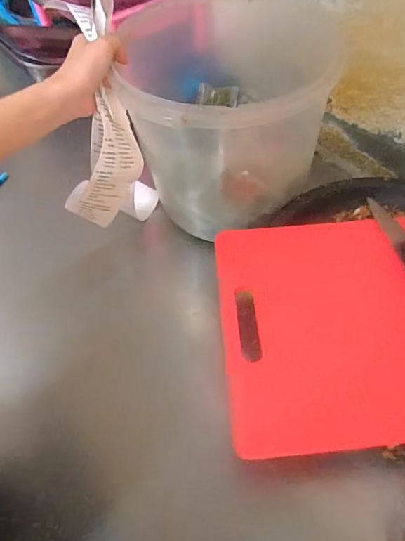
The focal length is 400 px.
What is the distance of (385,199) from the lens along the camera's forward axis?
51.4cm

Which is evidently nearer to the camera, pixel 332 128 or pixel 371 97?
pixel 371 97

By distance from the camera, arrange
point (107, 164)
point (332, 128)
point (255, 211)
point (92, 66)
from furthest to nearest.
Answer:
point (332, 128) > point (255, 211) > point (107, 164) > point (92, 66)

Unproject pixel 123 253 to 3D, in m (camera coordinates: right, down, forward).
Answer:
(-0.121, -0.029, 0.627)

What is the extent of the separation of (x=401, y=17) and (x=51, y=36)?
2.033ft

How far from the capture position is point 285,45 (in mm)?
600

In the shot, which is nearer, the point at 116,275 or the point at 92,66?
the point at 92,66

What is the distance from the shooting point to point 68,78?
1.255 feet

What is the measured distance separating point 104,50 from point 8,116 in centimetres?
11.2

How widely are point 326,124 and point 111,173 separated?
0.357m

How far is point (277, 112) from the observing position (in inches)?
14.11

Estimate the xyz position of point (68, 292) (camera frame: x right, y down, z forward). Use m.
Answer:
(-0.209, 0.031, 0.650)

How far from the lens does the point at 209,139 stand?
384mm

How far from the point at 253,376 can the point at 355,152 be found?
1.285 ft

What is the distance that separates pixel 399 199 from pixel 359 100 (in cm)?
15.2

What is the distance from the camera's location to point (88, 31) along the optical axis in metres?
0.411

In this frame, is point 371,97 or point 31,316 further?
point 31,316

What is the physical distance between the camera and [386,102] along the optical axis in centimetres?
49.9

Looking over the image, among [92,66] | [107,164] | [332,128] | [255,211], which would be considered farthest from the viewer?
[332,128]

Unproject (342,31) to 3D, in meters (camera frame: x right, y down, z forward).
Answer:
(0.184, -0.314, 0.489)

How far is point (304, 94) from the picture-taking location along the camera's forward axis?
1.193 feet

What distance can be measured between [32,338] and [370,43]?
0.632 meters

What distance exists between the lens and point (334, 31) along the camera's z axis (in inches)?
19.68
